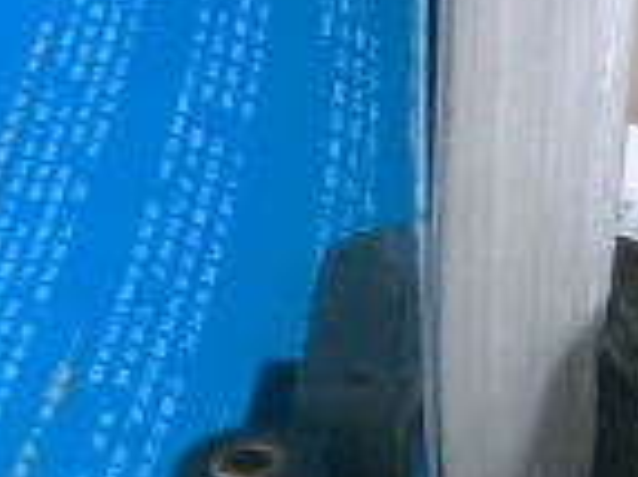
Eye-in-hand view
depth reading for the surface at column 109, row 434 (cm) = 21.4
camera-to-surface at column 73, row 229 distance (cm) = 23.0
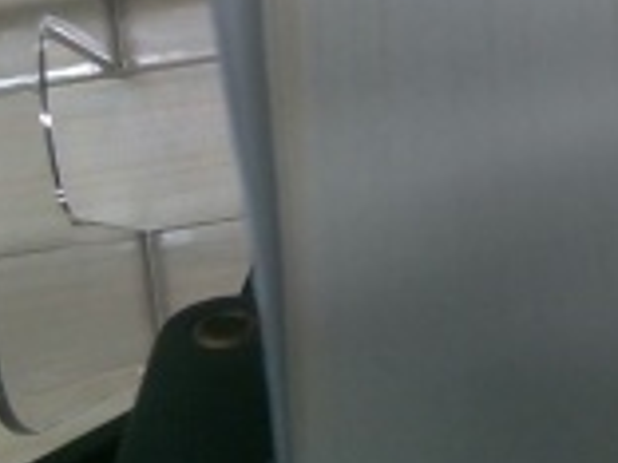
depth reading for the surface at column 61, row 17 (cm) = 25.8
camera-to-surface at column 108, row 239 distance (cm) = 30.0
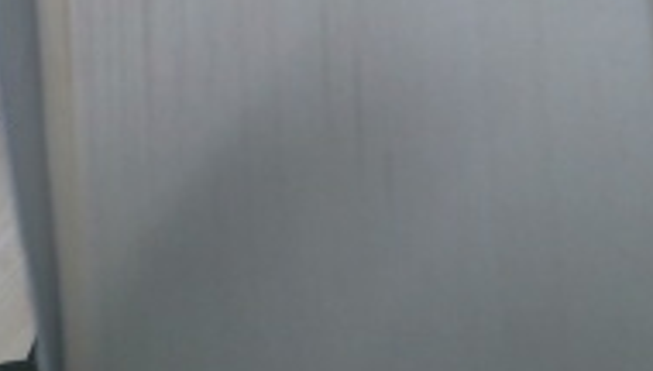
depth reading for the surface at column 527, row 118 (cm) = 6.2
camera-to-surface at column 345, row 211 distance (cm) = 5.9
